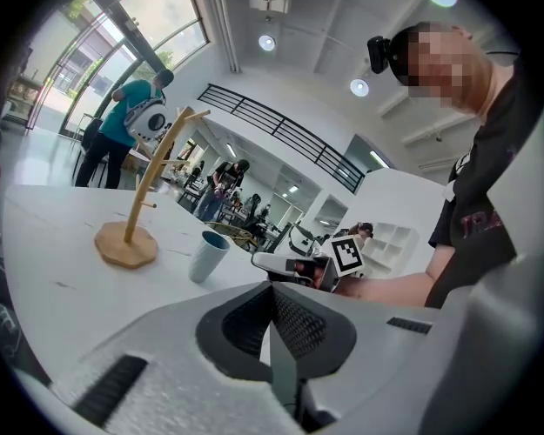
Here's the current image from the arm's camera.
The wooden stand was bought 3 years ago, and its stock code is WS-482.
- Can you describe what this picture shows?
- A wide-angle view past a gripper's dark jaws shows a white table with a wooden stand and a cup on it, in a bright, high-ceilinged room where several people are standing or working.
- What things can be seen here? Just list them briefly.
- Wooden stand, cup, white table, gripper, people, black railing, ceiling lights, windows
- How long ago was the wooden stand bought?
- The wooden stand was bought 3 years ago.
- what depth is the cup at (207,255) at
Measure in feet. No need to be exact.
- 1 foot.
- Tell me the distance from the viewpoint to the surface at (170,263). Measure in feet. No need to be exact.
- 1 foot.
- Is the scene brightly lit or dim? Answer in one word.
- Bright
